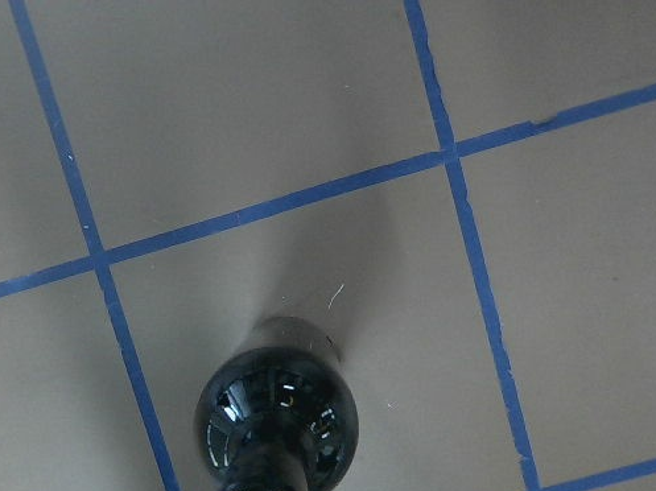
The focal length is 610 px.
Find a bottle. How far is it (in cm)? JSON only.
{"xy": [275, 419], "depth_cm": 24.0}
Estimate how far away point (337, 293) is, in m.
0.40
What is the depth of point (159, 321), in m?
0.41
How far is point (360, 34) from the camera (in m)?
0.38
